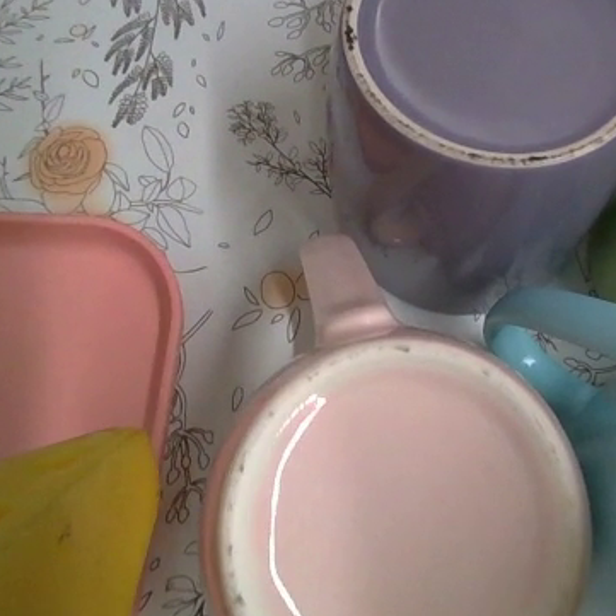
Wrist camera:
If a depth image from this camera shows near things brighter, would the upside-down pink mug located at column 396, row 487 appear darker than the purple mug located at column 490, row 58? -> no
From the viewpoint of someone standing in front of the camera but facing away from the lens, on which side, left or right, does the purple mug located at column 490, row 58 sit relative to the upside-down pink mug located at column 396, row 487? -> right
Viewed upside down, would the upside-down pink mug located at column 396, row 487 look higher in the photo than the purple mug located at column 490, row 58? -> yes
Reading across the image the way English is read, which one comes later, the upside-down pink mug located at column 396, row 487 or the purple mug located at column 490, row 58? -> the purple mug
